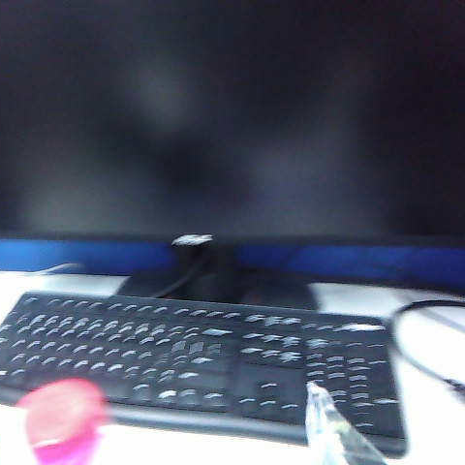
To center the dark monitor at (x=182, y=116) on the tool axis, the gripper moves 0.7 centimeters right and 3.6 centimeters down.
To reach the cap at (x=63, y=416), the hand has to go left.
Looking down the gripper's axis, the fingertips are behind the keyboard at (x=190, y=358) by 25.9 centimeters.
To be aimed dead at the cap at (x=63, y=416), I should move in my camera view down.
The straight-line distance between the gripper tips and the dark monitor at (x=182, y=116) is 32.4 centimeters.
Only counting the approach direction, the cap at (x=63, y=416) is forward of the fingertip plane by 4.6 centimeters.
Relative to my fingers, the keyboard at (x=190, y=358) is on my right.
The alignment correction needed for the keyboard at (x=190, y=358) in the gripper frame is 1.7 centimeters right and 27.1 centimeters down.
